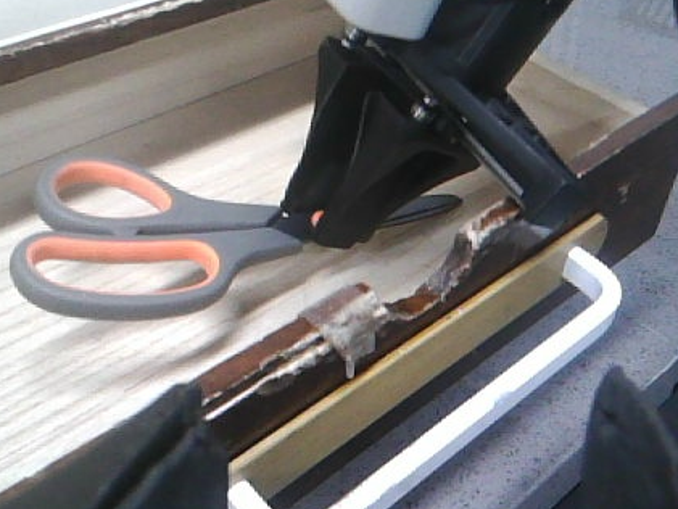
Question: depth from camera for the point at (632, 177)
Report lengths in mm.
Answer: 305mm

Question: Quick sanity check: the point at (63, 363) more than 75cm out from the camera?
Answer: no

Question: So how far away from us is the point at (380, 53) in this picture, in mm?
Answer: 276mm

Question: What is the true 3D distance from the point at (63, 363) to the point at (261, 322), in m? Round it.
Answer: 0.07m

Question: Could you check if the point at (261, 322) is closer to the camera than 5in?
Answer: no

